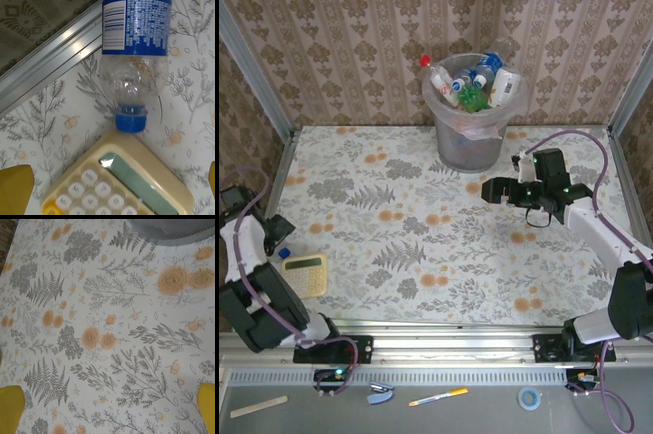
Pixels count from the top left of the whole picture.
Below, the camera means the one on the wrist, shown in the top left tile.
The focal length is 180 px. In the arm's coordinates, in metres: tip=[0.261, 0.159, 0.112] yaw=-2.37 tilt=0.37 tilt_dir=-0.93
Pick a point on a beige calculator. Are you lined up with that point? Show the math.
Beige calculator: pixel (145, 185)
Going straight down, the gripper lands at: (115, 136)
Gap right in the picture ≈ 0.029 m
Gap up in the picture ≈ -0.052 m
Picture right, in the arm's axes = (cos(yaw), sin(yaw)) = (cos(-2.37), sin(-2.37)) = (-0.717, -0.697)
Picture up, in the arm's axes = (-sin(yaw), cos(yaw)) = (0.697, -0.717)
Move = gap right × picture right + gap up × picture up = 0.029 × (-0.717, -0.697) + (-0.052) × (0.697, -0.717) = (-0.057, 0.017) m
Target = tip + move = (0.261, 0.159) + (-0.057, 0.017) = (0.204, 0.176) m
Distance to move = √((-0.057)² + 0.017²) = 0.059 m
Lined up (within 0.02 m)? 0.059 ≥ 0.02, so no
